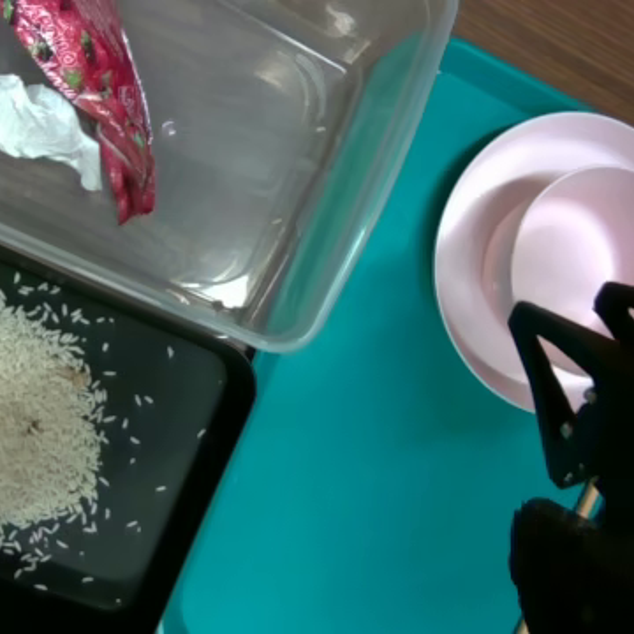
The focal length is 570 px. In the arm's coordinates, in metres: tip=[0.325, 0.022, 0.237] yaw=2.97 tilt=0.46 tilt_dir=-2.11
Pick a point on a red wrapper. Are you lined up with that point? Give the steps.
Red wrapper: pixel (69, 29)
Spot straight below the gripper: (169, 363)
Error right in the picture ≈ -0.052 m
Error up in the picture ≈ 0.171 m
Picture right, in the arm's axes = (cos(yaw), sin(yaw)) = (cos(2.97), sin(2.97)) = (-0.985, 0.171)
Picture up, in the arm's axes = (-sin(yaw), cos(yaw)) = (-0.171, -0.985)
Move = error right × picture right + error up × picture up = -0.052 × (-0.985, 0.171) + 0.171 × (-0.171, -0.985) = (0.022, -0.177) m
New position = tip + move = (0.325, 0.022) + (0.022, -0.177) = (0.347, -0.155) m
Distance to move = √(0.022² + (-0.177)²) = 0.178 m
Lined up (within 0.02 m)? 0.178 ≥ 0.02, so no
